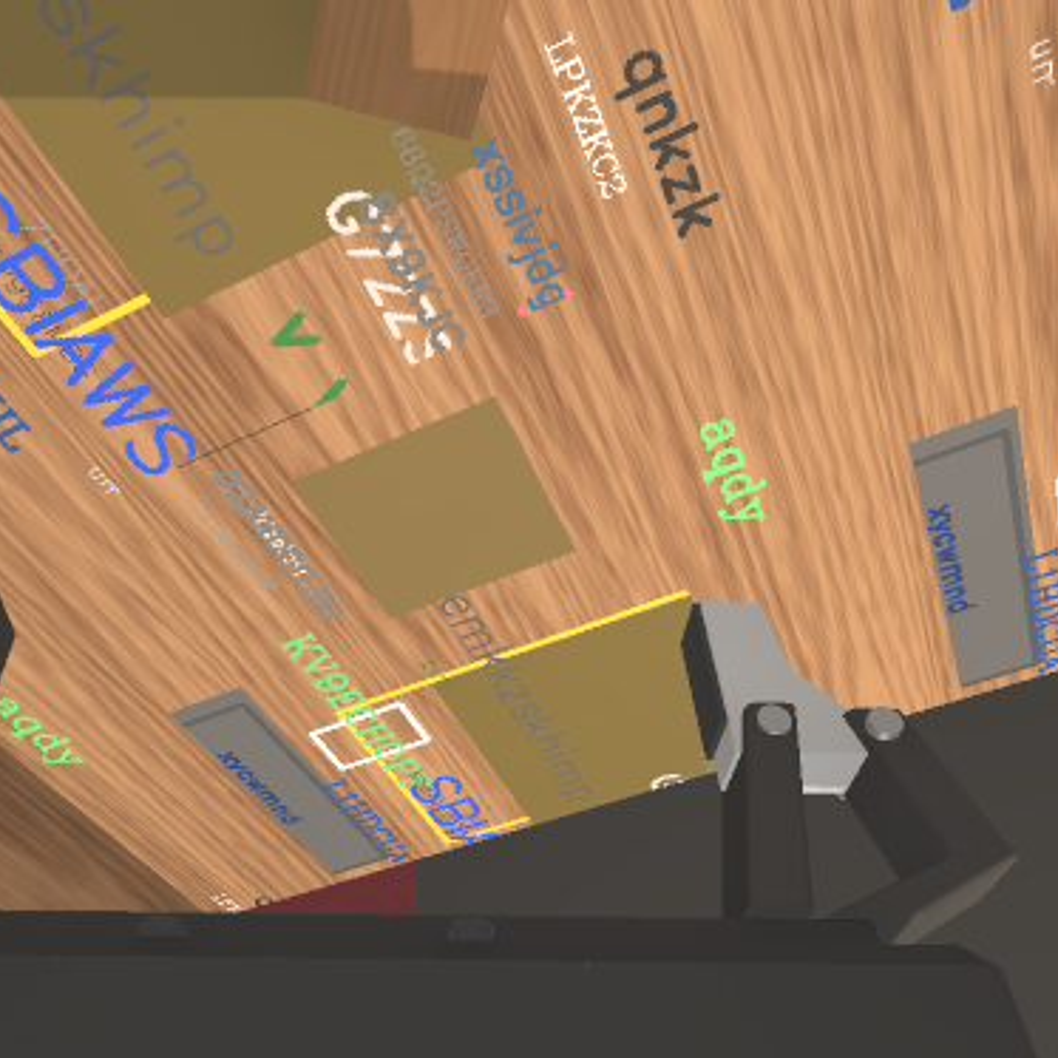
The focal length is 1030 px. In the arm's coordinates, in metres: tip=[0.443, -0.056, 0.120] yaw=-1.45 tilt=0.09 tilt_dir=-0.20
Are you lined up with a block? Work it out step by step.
Block: pixel (407, 60)
Spot straight below the gripper: (364, 231)
Error right in the picture ≈ 0.010 m
Error up in the picture ≈ 0.051 m
Picture right, in the arm's axes = (cos(yaw), sin(yaw)) = (cos(-1.45), sin(-1.45)) = (0.121, -0.993)
Picture up, in the arm's axes = (-sin(yaw), cos(yaw)) = (0.993, 0.121)
Move = error right · picture right + error up · picture up = 0.010 · (0.121, -0.993) + 0.051 · (0.993, 0.121) = (0.052, -0.004) m
Goal = tip + move = (0.443, -0.056) + (0.052, -0.004) = (0.495, -0.060) m
Length of the move = √(0.052² + (-0.004)²) = 0.052 m
Lined up (within 0.02 m)? 0.052 ≥ 0.02, so no
